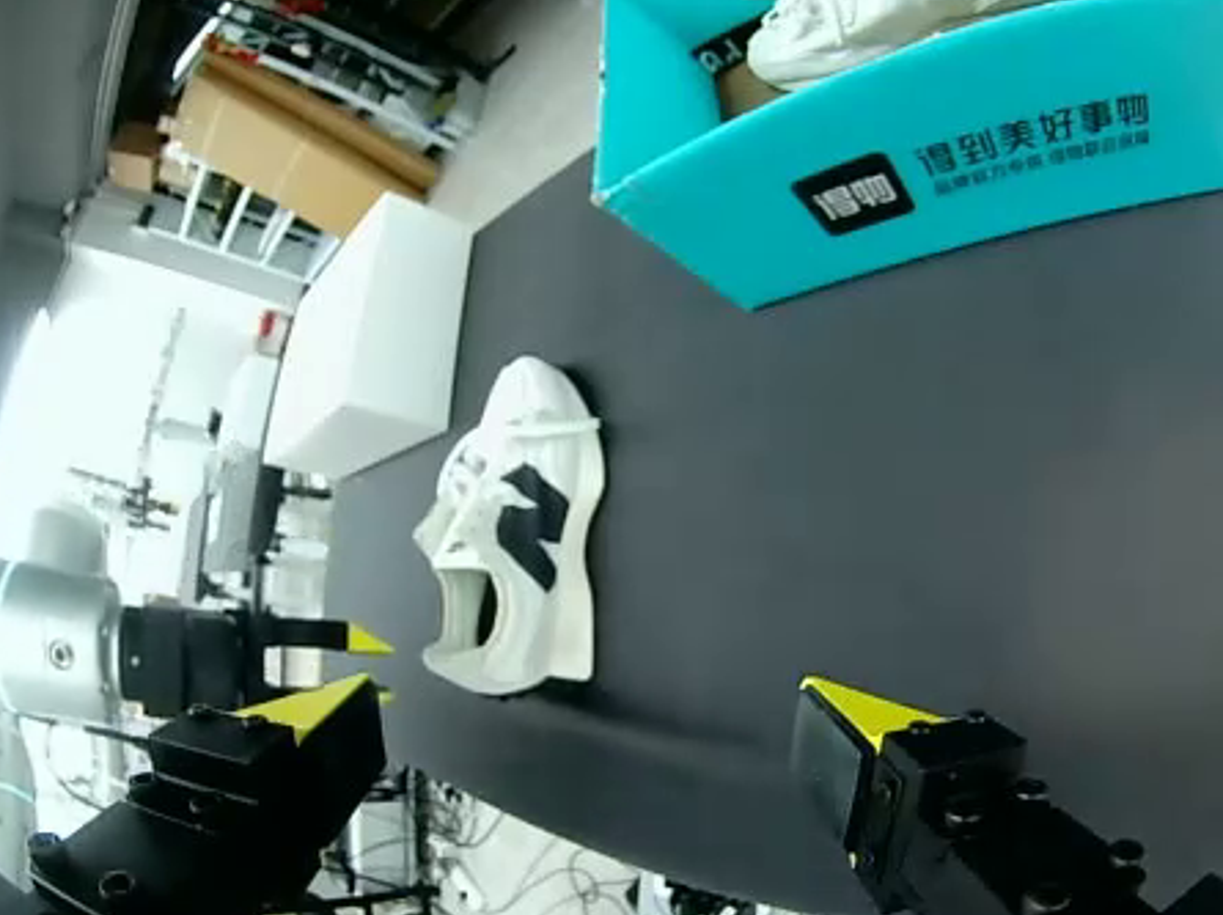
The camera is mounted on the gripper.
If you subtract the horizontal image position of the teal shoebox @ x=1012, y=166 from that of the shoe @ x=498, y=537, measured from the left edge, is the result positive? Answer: no
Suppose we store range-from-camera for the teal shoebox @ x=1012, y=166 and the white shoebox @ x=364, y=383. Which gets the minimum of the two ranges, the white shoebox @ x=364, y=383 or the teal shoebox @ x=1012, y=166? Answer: the teal shoebox
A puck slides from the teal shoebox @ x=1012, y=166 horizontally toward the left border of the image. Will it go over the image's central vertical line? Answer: yes
